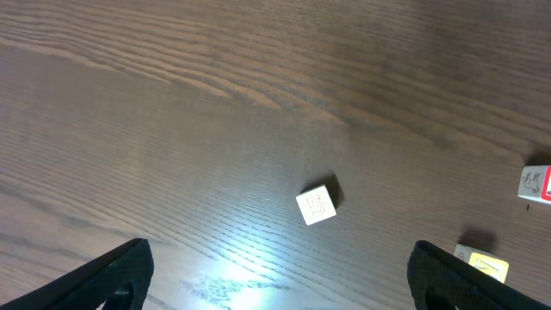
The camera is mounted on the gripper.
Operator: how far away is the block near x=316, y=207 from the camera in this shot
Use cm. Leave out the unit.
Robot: 27.0
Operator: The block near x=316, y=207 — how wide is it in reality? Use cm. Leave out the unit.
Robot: 3.1
